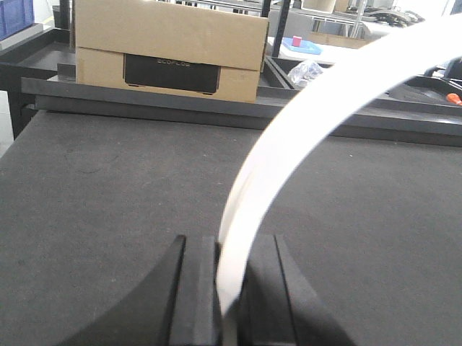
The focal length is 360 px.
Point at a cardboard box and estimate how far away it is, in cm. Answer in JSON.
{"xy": [137, 45], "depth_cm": 86.2}
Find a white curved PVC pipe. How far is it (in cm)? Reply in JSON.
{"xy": [400, 55], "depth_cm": 8.4}
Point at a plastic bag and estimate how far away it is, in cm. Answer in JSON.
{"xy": [307, 70], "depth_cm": 174.2}
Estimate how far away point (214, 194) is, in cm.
69.5
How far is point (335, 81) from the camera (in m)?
0.089
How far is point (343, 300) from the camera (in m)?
0.520
